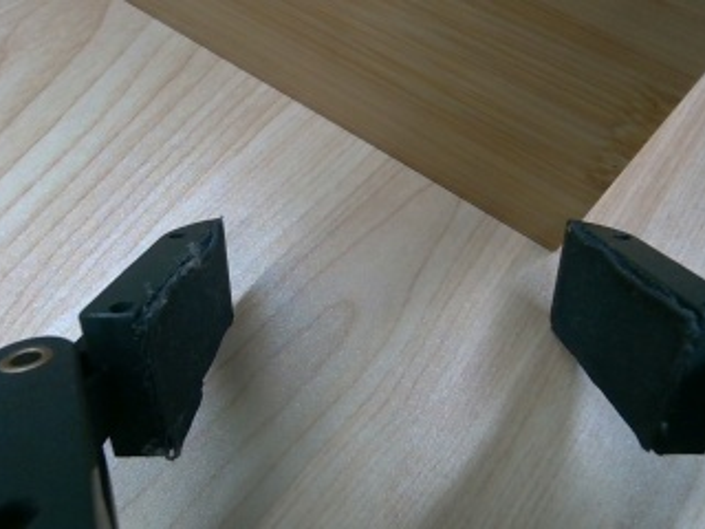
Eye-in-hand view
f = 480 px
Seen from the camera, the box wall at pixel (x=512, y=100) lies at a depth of 84mm.
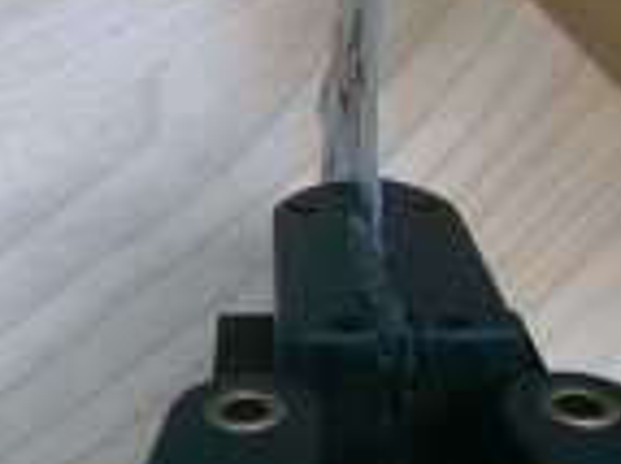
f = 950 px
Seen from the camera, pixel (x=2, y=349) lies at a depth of 161mm.
